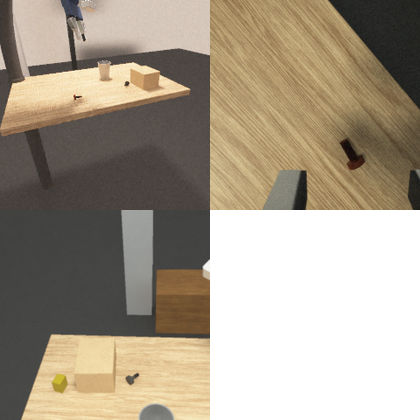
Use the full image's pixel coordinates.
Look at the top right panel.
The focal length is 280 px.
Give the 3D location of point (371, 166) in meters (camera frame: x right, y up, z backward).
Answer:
(0.074, -0.081, -0.358)

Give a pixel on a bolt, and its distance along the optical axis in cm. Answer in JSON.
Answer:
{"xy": [352, 155], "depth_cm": 33.8}

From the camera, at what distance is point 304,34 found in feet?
1.170

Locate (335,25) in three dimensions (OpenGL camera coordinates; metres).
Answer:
(0.027, 0.106, -0.365)

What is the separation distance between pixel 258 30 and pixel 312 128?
0.139 m

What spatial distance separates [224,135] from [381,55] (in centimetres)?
119.0

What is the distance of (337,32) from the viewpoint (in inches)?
14.37

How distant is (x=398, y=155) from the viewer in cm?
36.6

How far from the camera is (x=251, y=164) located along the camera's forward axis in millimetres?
331

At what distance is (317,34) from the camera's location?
36.0 centimetres

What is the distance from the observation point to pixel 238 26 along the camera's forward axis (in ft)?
1.122

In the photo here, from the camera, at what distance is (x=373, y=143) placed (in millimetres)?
361

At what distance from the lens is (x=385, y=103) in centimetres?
36.9
